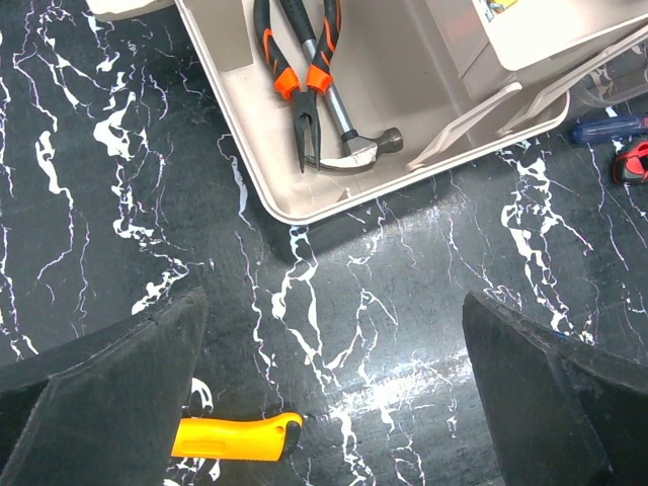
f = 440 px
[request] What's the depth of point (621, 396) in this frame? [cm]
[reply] 6.5 centimeters
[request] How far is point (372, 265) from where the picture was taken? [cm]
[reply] 36.6 centimeters
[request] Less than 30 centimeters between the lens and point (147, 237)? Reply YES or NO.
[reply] NO
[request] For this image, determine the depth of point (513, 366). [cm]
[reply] 10.5 centimeters
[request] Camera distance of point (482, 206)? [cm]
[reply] 38.2 centimeters
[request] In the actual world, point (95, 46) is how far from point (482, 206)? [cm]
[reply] 35.7 centimeters
